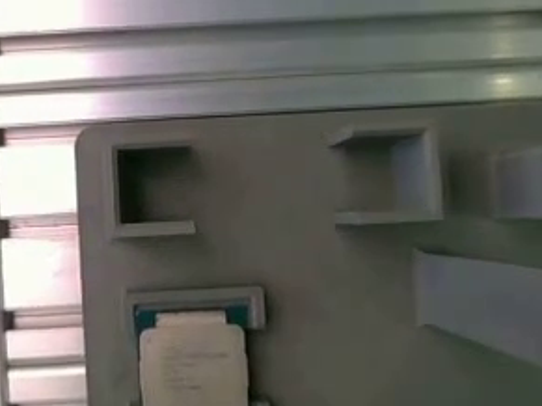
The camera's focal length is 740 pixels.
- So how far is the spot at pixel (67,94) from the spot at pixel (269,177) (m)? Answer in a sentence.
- A string stretched from the spot at pixel (67,94) to the spot at pixel (269,177) would measure 0.095 metres.
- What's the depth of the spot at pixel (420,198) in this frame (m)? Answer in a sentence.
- The distance from the camera to the spot at pixel (420,198) is 0.300 metres.
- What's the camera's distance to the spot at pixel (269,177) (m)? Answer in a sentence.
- The distance from the camera to the spot at pixel (269,177) is 0.321 metres.
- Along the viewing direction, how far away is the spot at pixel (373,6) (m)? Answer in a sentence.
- The spot at pixel (373,6) sits 0.334 metres from the camera.
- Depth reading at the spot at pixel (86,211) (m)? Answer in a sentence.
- The photo places the spot at pixel (86,211) at a depth of 0.309 metres.
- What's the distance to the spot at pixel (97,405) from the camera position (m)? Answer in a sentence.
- The spot at pixel (97,405) appears at a camera distance of 0.307 metres.
